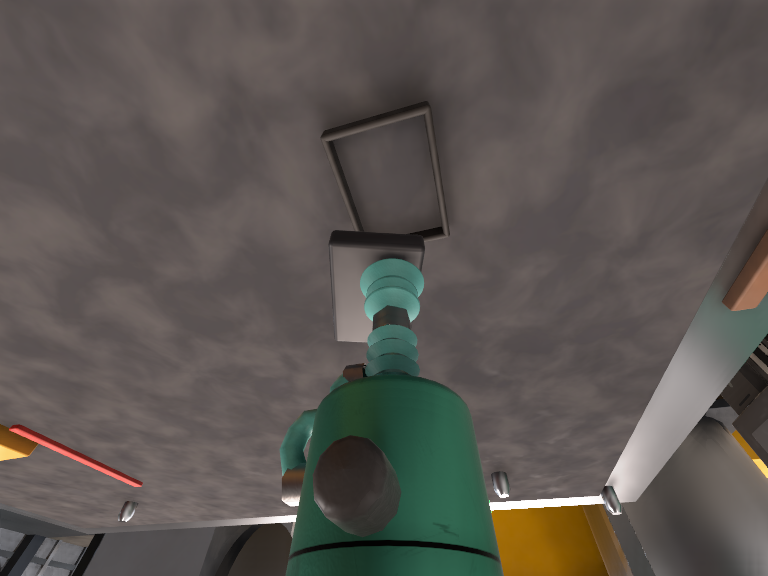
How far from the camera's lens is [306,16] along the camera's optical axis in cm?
14.5

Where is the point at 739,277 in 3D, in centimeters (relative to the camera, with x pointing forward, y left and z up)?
(24.6, -27.3, 0.8)

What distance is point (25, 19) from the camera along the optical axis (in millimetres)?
147

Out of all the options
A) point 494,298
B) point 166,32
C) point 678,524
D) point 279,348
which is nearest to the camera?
point 166,32

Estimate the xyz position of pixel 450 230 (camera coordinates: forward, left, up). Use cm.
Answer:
(21.7, -4.5, 3.9)

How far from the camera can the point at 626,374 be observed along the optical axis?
1.061ft

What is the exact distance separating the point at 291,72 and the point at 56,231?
20.4cm

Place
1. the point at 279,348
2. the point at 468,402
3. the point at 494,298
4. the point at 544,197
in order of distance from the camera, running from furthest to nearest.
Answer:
the point at 468,402
the point at 279,348
the point at 494,298
the point at 544,197

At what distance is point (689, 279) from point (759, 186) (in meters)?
0.073

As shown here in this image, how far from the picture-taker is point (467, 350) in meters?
0.302

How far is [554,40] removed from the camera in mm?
150

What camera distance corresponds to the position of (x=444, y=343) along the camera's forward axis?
0.295 meters

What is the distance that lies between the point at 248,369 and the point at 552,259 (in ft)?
0.973

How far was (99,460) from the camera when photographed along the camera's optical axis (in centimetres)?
48.9

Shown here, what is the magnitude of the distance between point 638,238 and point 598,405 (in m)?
0.232

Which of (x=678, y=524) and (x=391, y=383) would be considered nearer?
(x=391, y=383)

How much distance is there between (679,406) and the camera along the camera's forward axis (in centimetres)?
37.8

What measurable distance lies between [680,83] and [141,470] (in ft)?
2.484

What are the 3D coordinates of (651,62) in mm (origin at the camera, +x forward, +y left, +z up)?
(155, -130, 109)

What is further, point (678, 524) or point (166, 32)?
point (678, 524)

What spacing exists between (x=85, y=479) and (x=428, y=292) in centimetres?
69.7

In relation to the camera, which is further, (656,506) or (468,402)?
(656,506)

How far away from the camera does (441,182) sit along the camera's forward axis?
0.186 metres
